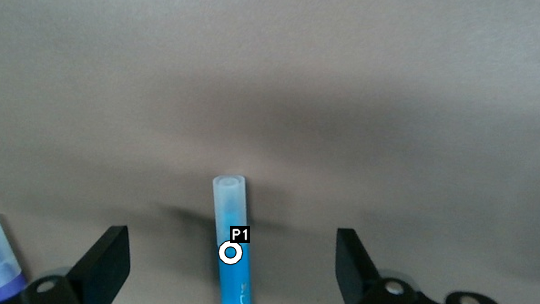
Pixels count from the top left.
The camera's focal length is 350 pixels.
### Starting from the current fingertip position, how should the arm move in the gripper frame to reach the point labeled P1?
4mm left, 14mm down, 11mm forward

